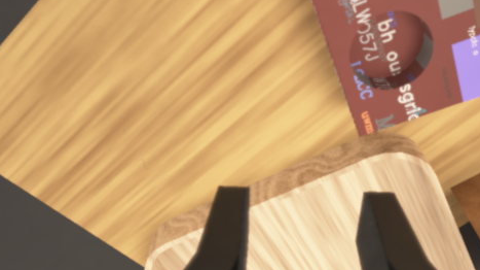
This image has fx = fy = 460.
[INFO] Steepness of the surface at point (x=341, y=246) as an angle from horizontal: 0 deg
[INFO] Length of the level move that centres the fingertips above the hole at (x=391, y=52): 39mm
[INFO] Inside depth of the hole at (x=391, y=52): 10mm
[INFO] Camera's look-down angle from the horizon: 58 deg
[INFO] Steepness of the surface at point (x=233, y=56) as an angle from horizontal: 0 deg
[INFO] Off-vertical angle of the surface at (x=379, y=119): 90 deg
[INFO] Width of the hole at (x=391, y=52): 29mm
